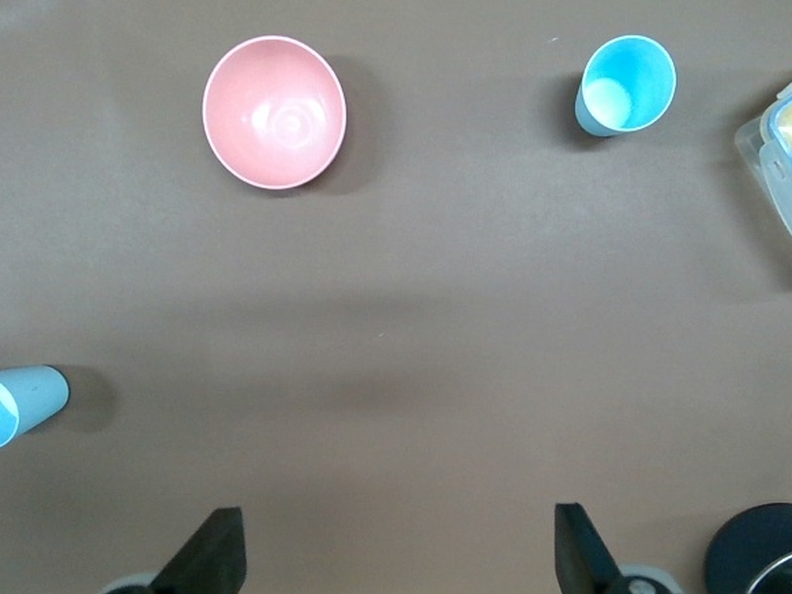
0.32 m: is the pink bowl wider than that? Yes or no? No.
Along the viewing direction, how far away is the dark mug? Reply in plain English. Its depth is about 0.496 m.
Roughly how far is the blue cup at (629, 79) from the dark mug at (785, 552) in the actual scene? Reply in plain English. It's about 0.470 m.
